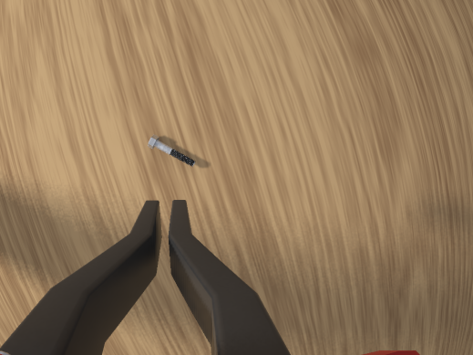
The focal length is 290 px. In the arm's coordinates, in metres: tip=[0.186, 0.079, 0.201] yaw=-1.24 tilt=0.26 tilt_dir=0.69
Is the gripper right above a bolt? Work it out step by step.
Bolt: pixel (169, 151)
Where the gripper would land: (193, 180)
Error right in the picture ≈ -0.016 m
Error up in the picture ≈ 0.024 m
Picture right, in the arm's axes = (cos(yaw), sin(yaw)) = (cos(-1.24), sin(-1.24)) = (0.325, -0.946)
Picture up, in the arm's axes = (-sin(yaw), cos(yaw)) = (0.946, 0.325)
Move = error right × picture right + error up × picture up = -0.016 × (0.325, -0.946) + 0.024 × (0.946, 0.325) = (0.018, 0.023) m
Target = tip + move = (0.186, 0.079) + (0.018, 0.023) = (0.204, 0.102) m
Length of the move = √(0.018² + 0.023²) = 0.029 m
Lined up (within 0.02 m)? 0.029 ≥ 0.02, so no
